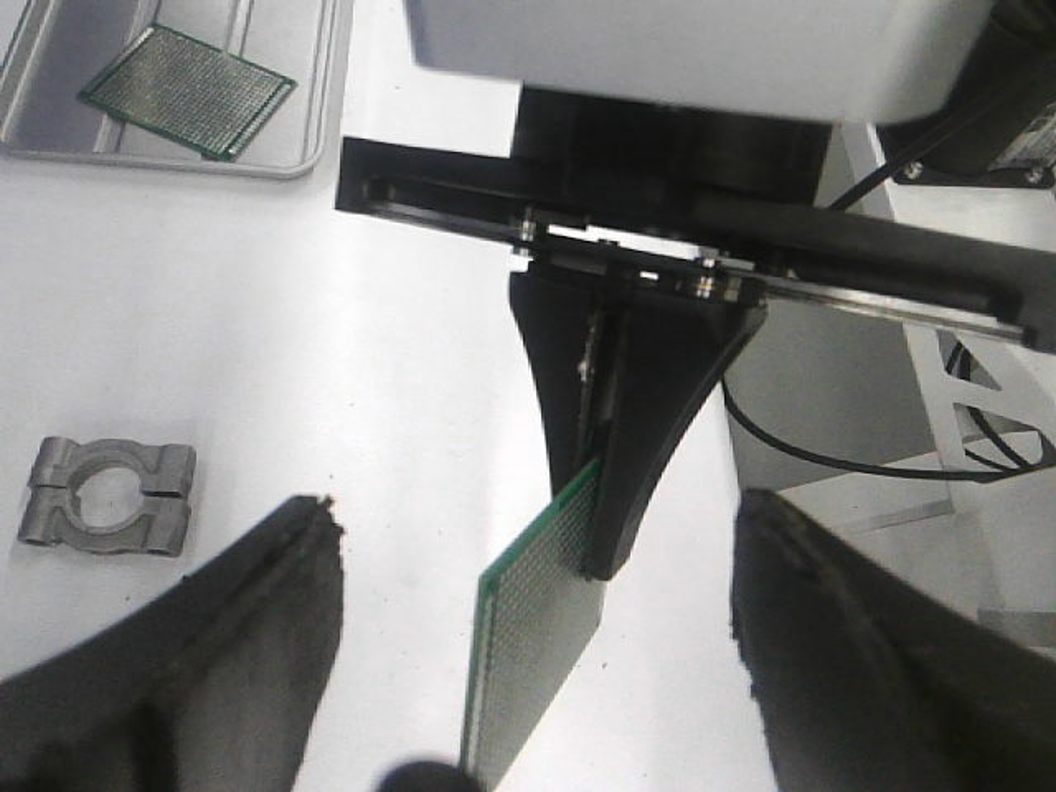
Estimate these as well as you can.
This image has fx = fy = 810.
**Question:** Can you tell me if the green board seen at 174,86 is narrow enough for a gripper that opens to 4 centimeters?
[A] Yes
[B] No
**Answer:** B

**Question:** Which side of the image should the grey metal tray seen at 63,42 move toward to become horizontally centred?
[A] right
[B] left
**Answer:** A

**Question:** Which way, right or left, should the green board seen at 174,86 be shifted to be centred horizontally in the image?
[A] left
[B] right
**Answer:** B

